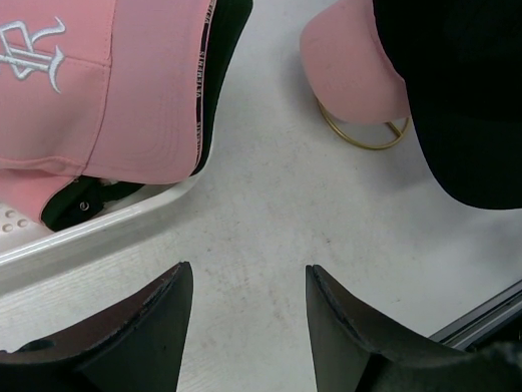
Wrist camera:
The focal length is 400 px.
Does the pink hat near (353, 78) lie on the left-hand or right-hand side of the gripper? right
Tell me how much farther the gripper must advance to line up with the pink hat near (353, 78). around 0.265 m
